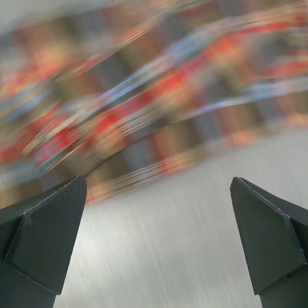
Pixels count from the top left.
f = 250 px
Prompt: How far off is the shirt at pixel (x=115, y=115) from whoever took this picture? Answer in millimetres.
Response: 345 millimetres

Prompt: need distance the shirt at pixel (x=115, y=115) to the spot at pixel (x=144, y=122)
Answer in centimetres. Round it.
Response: 4 centimetres

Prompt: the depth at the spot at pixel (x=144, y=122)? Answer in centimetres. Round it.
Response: 35 centimetres

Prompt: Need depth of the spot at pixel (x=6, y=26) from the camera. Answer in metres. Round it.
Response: 0.33 metres

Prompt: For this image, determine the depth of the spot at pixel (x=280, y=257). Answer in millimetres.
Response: 86 millimetres

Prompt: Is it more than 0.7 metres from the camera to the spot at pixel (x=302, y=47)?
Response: no

